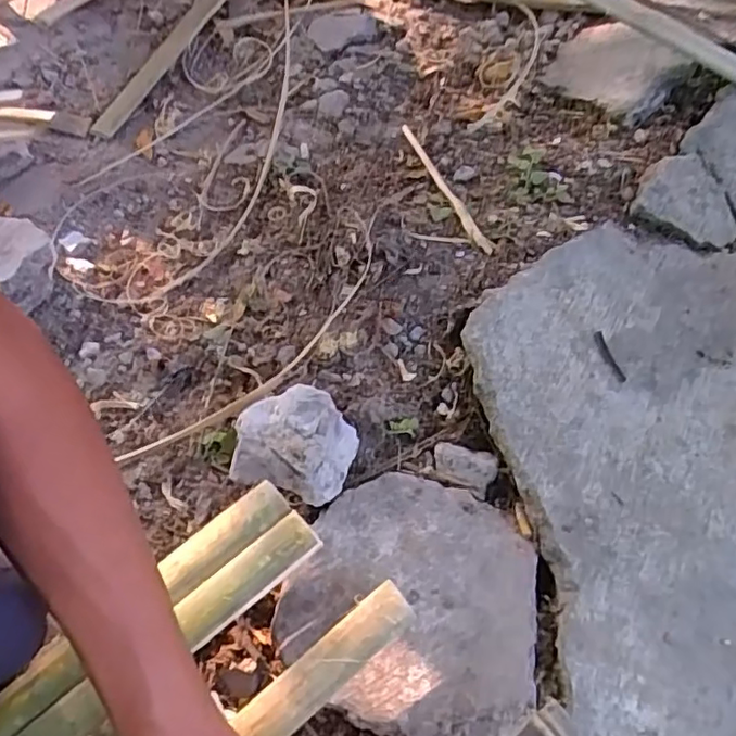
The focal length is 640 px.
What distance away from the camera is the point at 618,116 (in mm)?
685

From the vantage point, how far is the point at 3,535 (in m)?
0.337

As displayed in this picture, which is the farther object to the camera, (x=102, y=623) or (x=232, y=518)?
(x=232, y=518)

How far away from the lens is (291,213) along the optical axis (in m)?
0.726

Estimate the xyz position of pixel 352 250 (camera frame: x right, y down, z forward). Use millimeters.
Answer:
(-15, -116, 633)

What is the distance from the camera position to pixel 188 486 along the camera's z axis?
56.8 centimetres

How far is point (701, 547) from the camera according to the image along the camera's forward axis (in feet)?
1.731

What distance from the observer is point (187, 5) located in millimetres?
989

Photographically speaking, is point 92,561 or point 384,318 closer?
point 92,561

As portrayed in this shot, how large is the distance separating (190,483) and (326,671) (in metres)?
0.210

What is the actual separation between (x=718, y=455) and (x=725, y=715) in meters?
0.202

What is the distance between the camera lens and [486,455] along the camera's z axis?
56.6 centimetres

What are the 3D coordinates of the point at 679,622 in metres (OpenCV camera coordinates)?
(0.246, 0.201, 0.509)

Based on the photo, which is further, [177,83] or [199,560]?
[177,83]

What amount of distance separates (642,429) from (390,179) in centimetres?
36.4

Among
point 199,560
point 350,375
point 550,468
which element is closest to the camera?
point 199,560

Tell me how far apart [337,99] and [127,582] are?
64.9cm

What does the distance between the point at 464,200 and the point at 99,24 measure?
752 millimetres

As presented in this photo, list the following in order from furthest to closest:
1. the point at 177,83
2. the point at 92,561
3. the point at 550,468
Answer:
the point at 177,83 > the point at 550,468 > the point at 92,561

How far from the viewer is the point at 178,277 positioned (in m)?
0.705

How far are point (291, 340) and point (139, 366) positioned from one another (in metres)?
0.158

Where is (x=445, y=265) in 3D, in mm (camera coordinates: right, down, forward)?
(74, -98, 614)

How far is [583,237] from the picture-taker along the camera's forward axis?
2.016 feet
